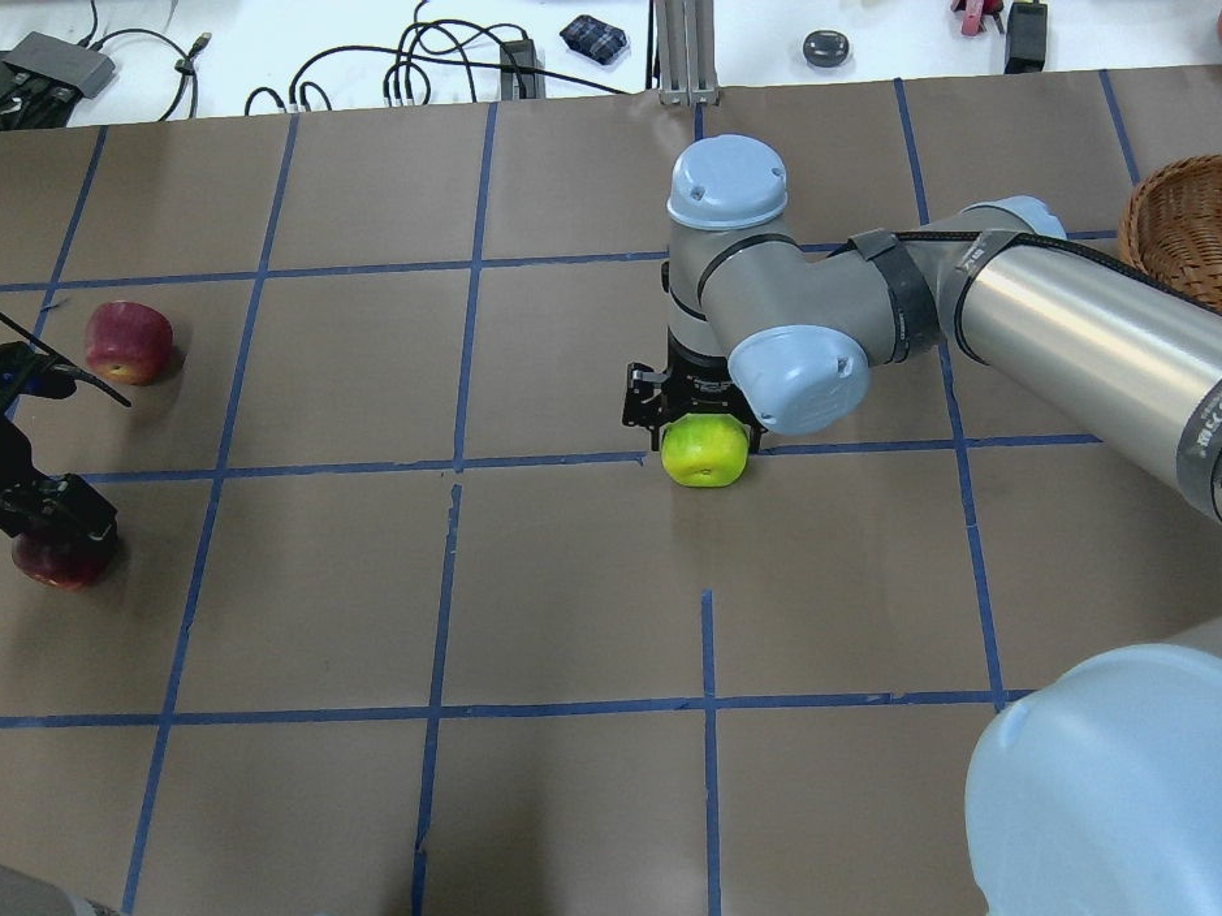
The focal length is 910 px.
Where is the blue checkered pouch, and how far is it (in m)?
(603, 42), 1.208 m
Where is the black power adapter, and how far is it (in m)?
(1027, 22), 1.176 m
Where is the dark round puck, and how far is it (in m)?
(825, 47), 1.177 m
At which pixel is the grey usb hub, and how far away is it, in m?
(38, 83), 1.229 m
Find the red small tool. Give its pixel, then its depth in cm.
(971, 13), 120.5 cm
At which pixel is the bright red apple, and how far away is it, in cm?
(128, 342), 90.3 cm
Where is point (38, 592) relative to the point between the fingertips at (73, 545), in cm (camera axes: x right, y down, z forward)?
-4.6, 4.6, 1.9
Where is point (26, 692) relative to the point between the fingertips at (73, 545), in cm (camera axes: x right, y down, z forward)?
-2.9, 13.2, -1.9
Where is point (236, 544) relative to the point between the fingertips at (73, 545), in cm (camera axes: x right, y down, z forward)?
13.8, 0.1, 2.6
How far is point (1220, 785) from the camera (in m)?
0.202
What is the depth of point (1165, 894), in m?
0.195
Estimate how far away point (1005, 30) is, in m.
1.193
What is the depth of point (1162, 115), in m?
1.030
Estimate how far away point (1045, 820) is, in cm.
23.2
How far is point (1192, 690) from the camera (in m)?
0.222
